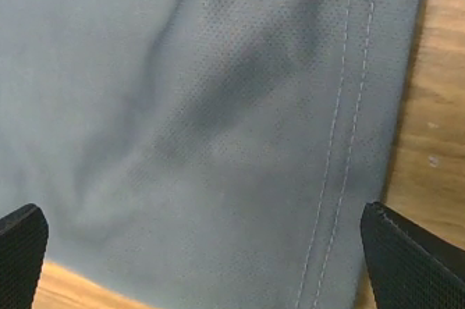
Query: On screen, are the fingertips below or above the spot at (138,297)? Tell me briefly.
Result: In the image, the fingertips are above the spot at (138,297).
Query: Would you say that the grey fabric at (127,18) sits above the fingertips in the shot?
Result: Yes.
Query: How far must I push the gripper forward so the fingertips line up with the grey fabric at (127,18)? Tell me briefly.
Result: 0.08 metres more.
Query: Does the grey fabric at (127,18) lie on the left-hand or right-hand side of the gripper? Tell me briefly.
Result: Left, judging by the image.
